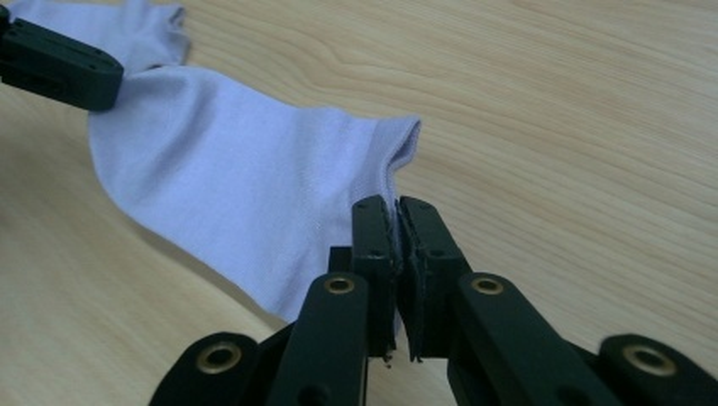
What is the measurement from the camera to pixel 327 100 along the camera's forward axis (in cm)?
22.3

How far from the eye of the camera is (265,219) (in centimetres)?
16.0

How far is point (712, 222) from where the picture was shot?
0.162 metres

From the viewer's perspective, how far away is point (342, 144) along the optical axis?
0.487 ft

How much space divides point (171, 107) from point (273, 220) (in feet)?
0.272

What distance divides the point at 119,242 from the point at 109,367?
0.203ft

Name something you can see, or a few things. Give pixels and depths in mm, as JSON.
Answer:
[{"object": "ribbed cuff", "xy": [398, 144], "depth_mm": 120}]

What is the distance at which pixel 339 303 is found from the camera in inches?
2.56

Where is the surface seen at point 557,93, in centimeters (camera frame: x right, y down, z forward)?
(11.3, -6.1, 20.7)

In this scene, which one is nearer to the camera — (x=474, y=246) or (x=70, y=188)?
(x=474, y=246)

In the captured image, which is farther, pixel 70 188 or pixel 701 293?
pixel 70 188

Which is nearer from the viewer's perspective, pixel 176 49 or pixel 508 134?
pixel 508 134

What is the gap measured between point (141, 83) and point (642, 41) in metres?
0.283

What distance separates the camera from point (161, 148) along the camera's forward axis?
176mm

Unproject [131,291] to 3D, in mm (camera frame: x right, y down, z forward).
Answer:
(-109, 43, 175)

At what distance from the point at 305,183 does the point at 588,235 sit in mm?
128

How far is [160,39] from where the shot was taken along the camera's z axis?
26.3cm

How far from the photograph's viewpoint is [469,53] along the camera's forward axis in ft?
0.756
